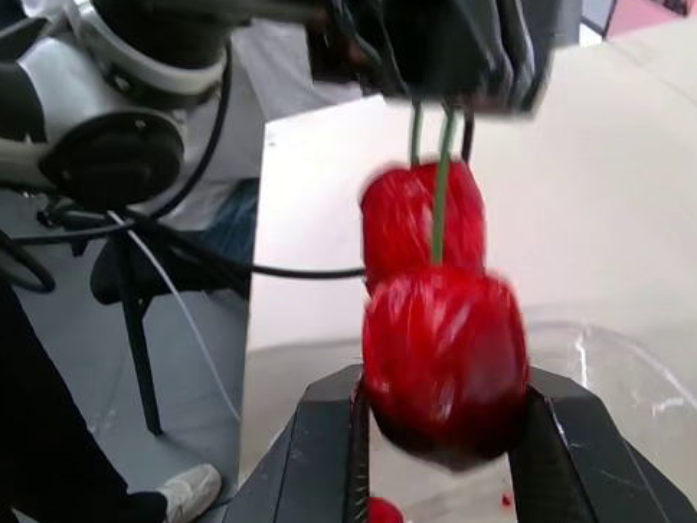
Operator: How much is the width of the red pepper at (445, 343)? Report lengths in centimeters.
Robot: I'd put it at 2.4 cm.
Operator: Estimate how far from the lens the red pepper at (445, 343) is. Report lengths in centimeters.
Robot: I'd estimate 7.6 cm.
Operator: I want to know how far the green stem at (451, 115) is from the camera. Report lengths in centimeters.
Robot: It's roughly 9.0 cm from the lens.
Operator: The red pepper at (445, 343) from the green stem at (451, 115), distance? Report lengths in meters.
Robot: About 0.039 m, straight-line.
